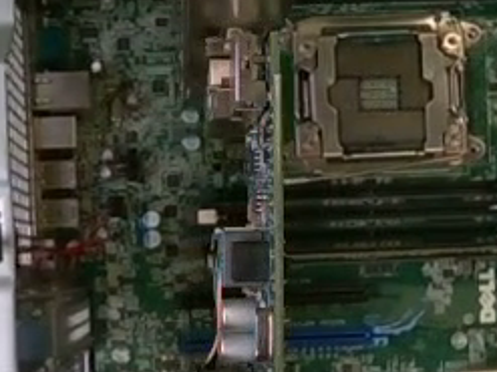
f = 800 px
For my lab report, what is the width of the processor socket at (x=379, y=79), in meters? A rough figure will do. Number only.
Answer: 0.08
